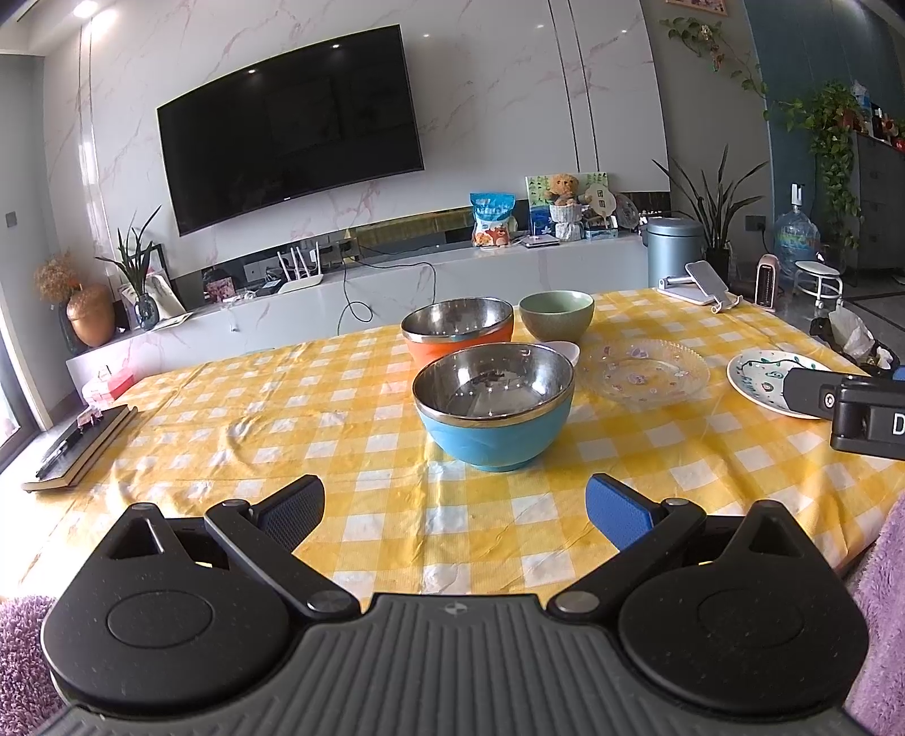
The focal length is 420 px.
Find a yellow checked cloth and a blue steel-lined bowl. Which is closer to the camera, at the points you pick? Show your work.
Yellow checked cloth: pixel (413, 520), depth ≈ 29.7 cm
Blue steel-lined bowl: pixel (466, 389), depth ≈ 35.8 cm
Depths: 29.7 < 35.8
Closer to the camera: yellow checked cloth
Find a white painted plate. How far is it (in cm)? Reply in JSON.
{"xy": [755, 374], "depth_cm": 37.5}
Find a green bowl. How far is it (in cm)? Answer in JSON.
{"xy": [551, 315], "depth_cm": 48.1}
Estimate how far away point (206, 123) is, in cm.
140.9
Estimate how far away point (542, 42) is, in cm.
142.6
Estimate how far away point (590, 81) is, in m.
1.512
